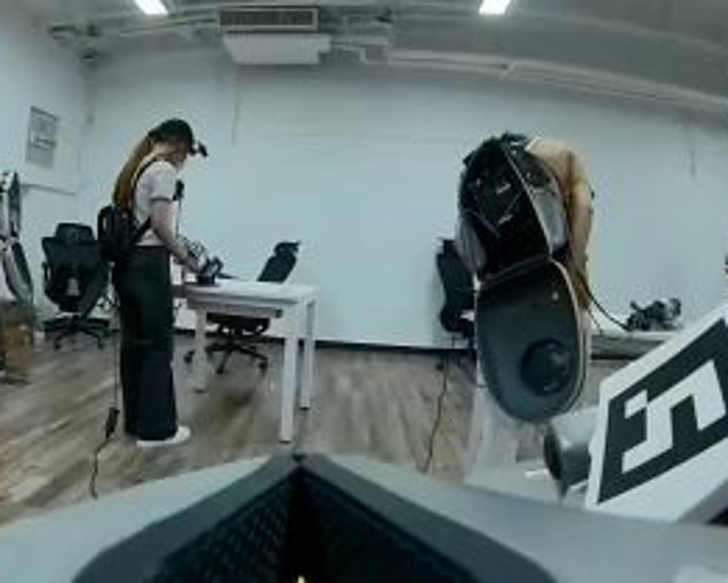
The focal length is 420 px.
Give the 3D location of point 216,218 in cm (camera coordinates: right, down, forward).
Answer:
(-136.5, -67.4, 369.8)

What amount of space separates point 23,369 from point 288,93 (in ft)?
10.424

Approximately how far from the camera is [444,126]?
363.6 cm

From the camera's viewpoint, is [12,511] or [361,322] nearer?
[12,511]

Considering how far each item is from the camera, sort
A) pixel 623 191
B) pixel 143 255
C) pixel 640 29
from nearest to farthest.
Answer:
1. pixel 143 255
2. pixel 640 29
3. pixel 623 191

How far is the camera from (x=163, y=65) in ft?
11.410

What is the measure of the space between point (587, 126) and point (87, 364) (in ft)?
15.079

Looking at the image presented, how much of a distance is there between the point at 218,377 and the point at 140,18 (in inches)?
127.34

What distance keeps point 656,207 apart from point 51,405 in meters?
4.941

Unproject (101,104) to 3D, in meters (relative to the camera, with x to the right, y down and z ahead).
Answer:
(-2.602, -1.895, 3.463)

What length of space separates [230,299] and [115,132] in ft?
9.499

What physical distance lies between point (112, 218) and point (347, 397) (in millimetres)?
1744

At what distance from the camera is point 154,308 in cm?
172.5

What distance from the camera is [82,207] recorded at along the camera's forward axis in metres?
3.582

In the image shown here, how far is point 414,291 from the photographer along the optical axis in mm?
3778

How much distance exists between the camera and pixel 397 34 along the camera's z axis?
3.288m

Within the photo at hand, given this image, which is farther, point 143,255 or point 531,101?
point 531,101

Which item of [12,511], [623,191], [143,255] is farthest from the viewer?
[623,191]

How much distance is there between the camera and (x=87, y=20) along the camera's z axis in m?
2.747

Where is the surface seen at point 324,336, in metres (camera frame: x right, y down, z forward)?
(-0.348, 0.409, 3.819)

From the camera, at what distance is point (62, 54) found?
291.2 cm

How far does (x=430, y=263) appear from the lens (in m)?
3.755

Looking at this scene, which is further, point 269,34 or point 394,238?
point 394,238
